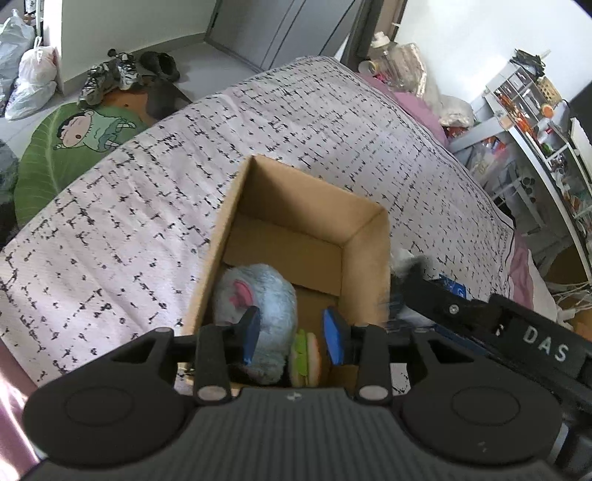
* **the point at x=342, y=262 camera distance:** 33.8 cm
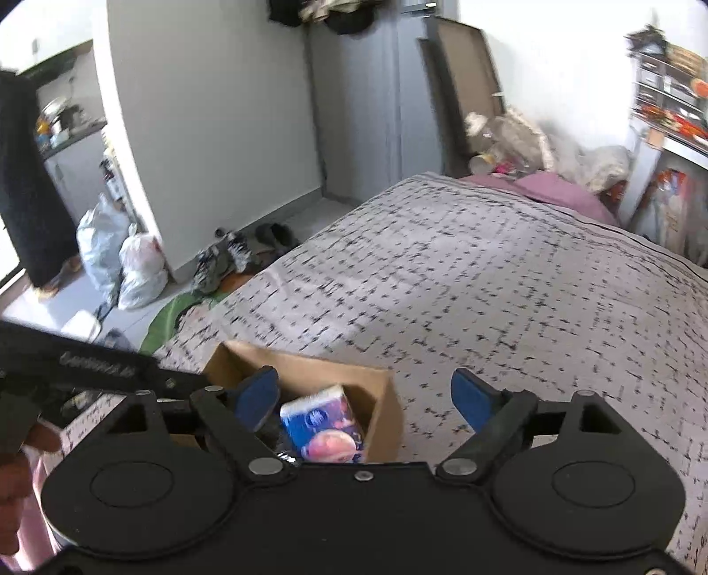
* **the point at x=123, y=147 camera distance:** 92.6 cm
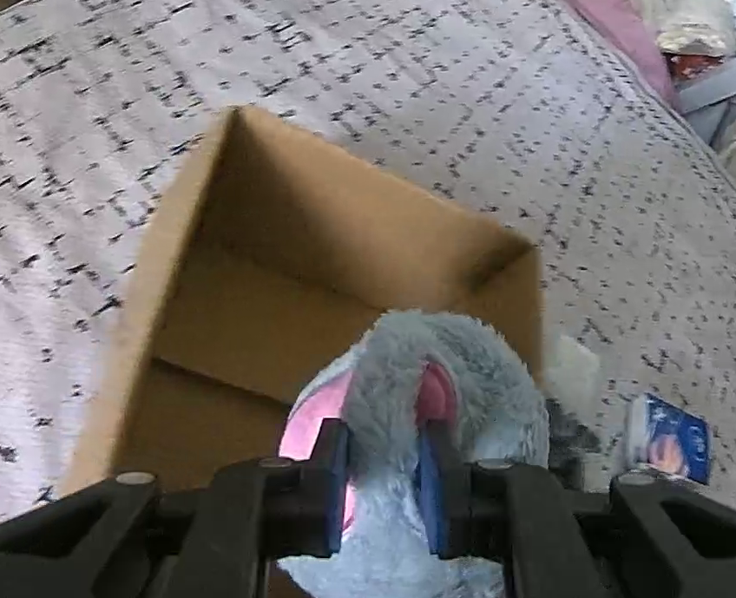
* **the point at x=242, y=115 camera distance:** 24.8 cm
